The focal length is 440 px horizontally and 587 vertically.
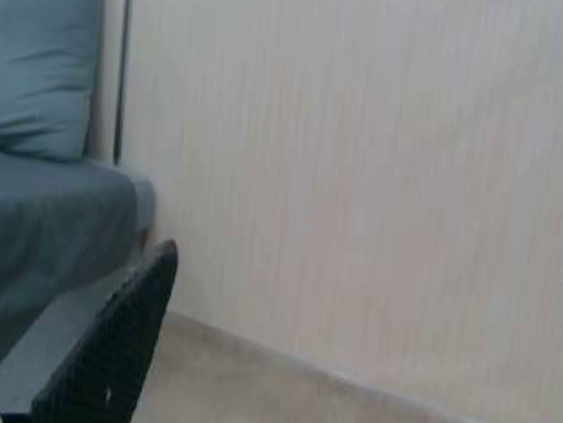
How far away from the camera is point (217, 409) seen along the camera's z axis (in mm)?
979

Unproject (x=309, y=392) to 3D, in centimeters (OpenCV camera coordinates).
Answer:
(7.2, 34.3, 110.7)

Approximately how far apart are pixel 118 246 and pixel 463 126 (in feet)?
2.88

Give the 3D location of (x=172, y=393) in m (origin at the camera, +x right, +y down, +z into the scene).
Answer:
(-0.238, 0.304, 1.006)

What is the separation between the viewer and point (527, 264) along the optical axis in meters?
1.01

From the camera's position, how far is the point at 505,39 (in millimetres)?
973

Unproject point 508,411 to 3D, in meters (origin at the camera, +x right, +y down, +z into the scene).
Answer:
(0.582, 0.385, 1.060)

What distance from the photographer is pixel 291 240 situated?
120.4cm

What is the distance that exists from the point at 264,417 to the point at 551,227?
0.74 meters

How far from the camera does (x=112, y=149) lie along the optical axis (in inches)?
53.30

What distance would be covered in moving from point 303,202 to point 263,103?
22.0cm

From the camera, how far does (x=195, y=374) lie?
108.7 centimetres

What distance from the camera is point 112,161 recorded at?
135.6cm

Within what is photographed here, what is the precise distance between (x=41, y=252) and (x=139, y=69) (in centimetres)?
51.2

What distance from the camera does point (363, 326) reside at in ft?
3.82

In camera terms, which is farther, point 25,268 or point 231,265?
point 231,265

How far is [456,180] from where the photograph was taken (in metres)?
1.04

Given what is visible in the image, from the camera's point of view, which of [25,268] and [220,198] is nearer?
[25,268]

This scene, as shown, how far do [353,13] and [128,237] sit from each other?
714mm

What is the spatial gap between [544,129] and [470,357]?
45.4cm
